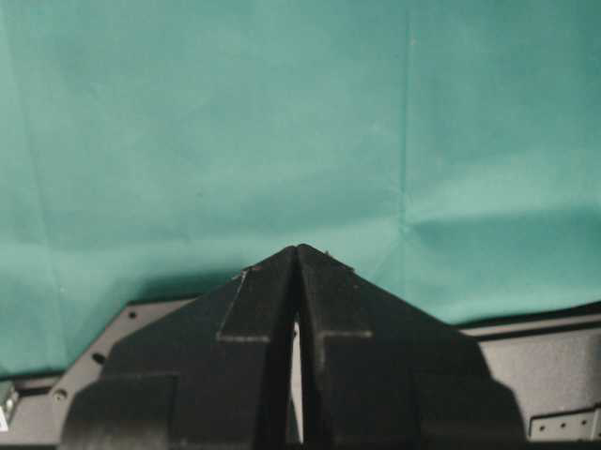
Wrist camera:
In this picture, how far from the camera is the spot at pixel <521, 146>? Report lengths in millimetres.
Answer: 415 millimetres.
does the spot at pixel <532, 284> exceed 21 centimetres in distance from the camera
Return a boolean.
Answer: True
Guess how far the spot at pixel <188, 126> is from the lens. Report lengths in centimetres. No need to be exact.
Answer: 39 centimetres.
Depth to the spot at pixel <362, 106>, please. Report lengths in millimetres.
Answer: 395 millimetres.
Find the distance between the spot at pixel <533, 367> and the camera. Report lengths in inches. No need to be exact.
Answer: 19 inches.
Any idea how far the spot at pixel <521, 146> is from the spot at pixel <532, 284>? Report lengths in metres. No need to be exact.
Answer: 0.11 metres.
